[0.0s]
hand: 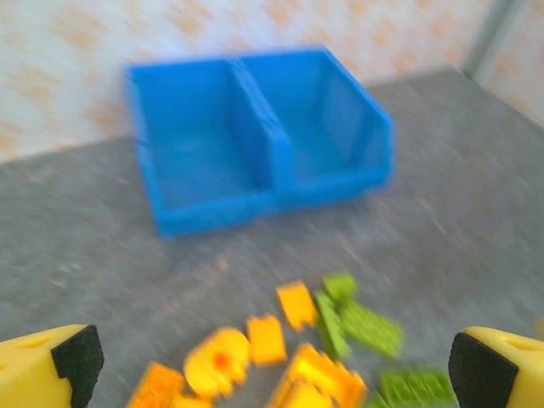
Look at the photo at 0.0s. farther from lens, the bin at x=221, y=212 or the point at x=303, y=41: the point at x=303, y=41
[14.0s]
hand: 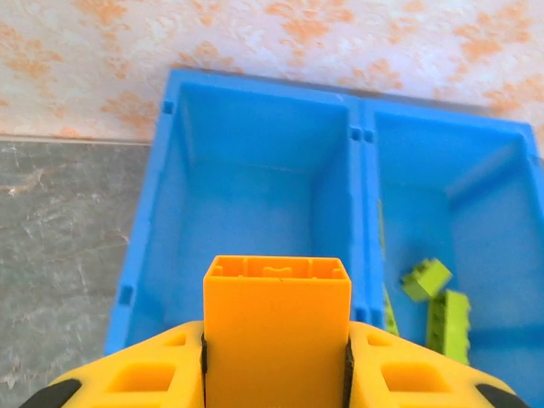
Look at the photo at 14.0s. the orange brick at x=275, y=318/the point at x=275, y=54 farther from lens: the point at x=275, y=54
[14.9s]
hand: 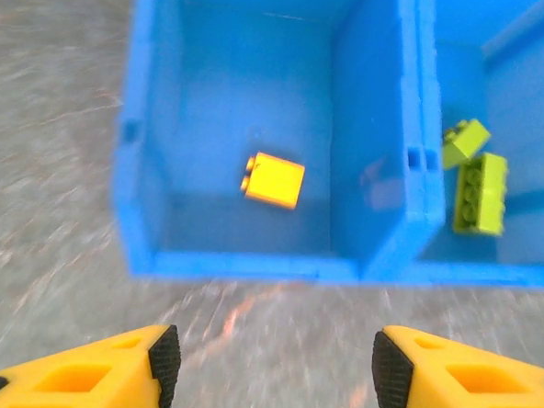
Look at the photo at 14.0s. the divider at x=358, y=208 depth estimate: 25.3 centimeters
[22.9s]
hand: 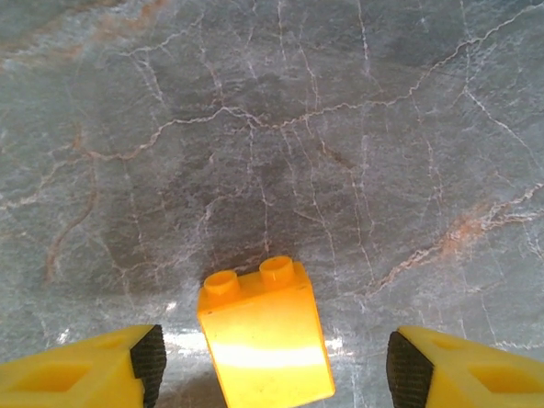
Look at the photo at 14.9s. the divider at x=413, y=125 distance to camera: 19.3 centimeters
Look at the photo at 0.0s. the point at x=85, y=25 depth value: 45.3 centimeters
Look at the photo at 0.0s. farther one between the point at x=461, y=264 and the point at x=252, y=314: the point at x=461, y=264
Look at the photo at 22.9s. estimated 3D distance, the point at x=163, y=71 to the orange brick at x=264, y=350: 7.9 centimeters
